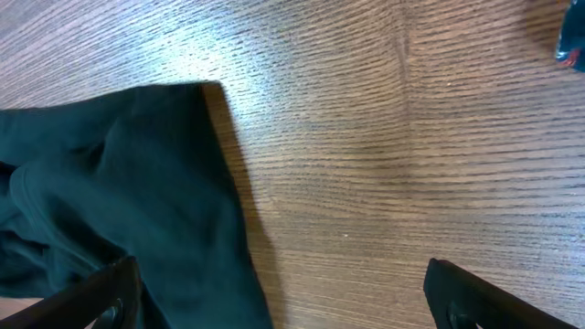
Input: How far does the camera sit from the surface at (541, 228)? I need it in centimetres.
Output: 12.0
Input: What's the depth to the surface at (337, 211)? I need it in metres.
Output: 0.156
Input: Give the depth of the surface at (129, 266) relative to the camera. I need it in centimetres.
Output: 8.7
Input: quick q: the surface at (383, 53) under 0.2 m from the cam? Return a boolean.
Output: true
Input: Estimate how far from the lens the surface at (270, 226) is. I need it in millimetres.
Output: 179
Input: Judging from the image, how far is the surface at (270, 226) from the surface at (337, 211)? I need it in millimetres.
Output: 45
